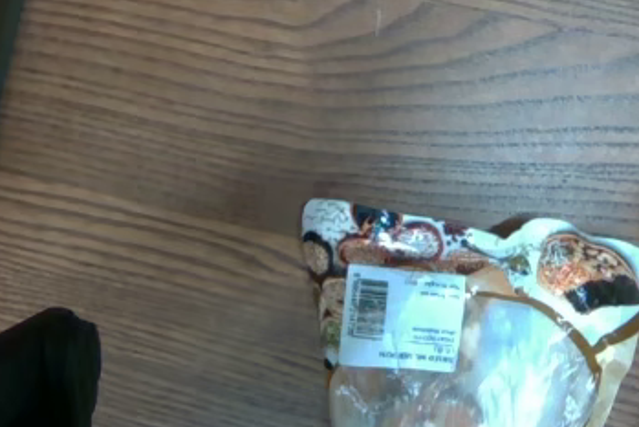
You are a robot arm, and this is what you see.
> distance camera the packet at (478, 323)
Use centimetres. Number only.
24.7
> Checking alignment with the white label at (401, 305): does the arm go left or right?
right
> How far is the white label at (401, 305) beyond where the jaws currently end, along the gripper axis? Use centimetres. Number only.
11.4
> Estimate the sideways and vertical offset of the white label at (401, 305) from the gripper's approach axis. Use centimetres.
1.1 right / 9.6 down
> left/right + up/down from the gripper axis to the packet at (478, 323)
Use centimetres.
4.4 right / 10.7 down
